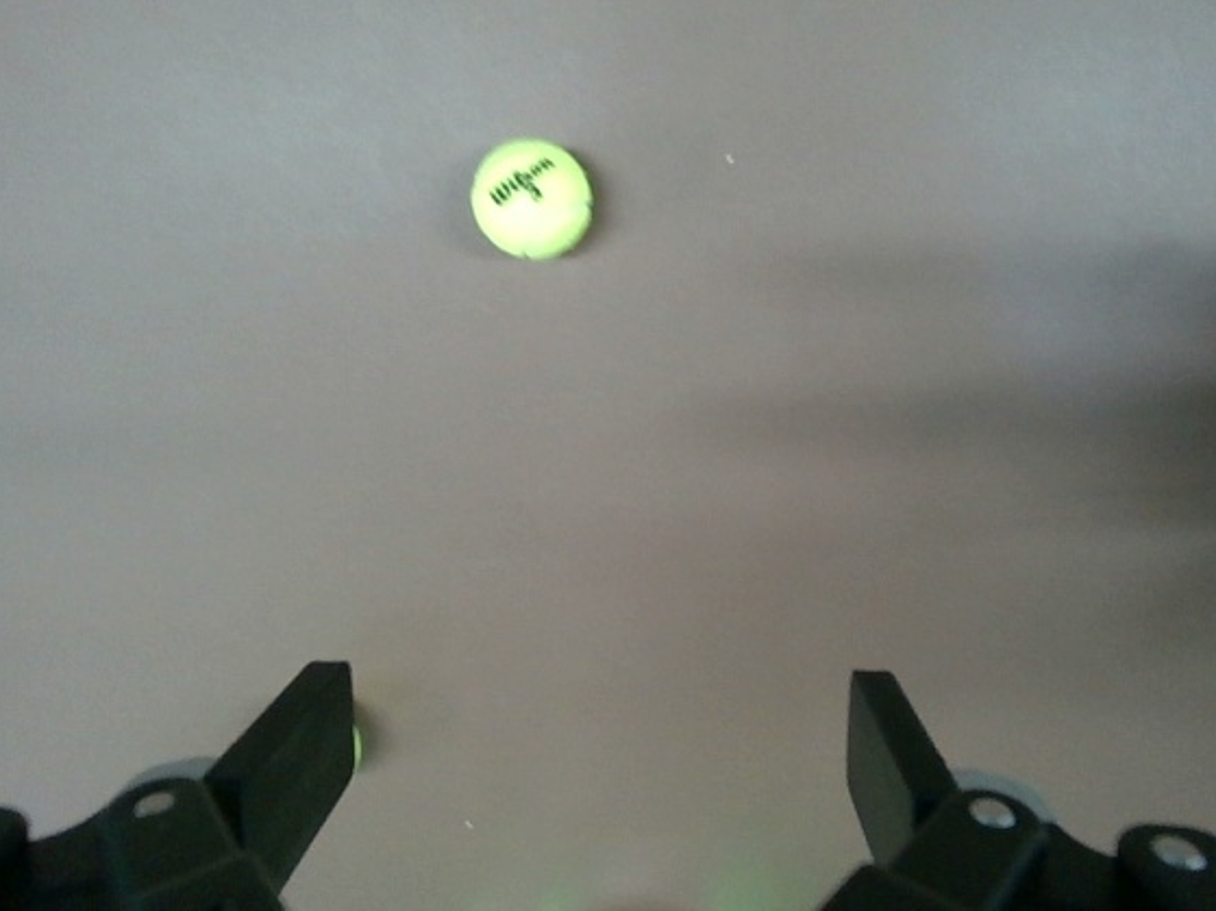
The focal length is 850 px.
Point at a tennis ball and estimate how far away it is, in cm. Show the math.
Pixel: (529, 194)
Opposite edges: (470, 198), (590, 198)
Apparent size = 590 − 470 = 120 px
True size ≈ 6.8 cm
Depth = focal length × true size ÷ apparent size = 850 × 6.8 ÷ 120 = 48.2 cm
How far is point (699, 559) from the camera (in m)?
0.587
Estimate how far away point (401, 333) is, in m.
0.550
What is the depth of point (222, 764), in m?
0.117
